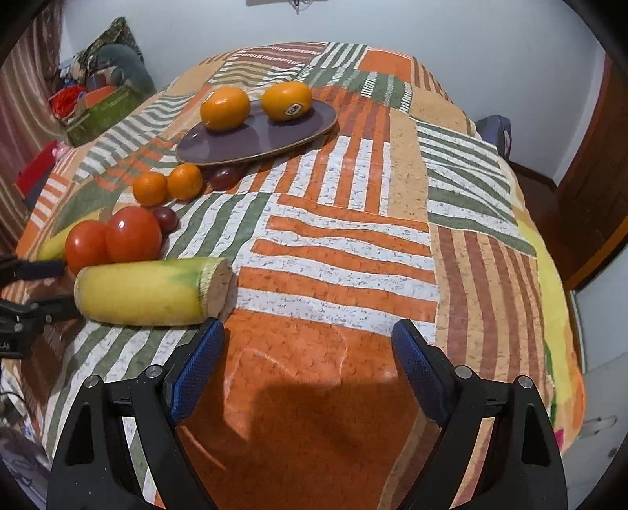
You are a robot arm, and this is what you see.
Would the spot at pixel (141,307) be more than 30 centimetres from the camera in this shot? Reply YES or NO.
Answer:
NO
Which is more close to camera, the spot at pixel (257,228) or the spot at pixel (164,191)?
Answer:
the spot at pixel (257,228)
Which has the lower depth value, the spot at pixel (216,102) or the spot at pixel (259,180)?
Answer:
the spot at pixel (259,180)
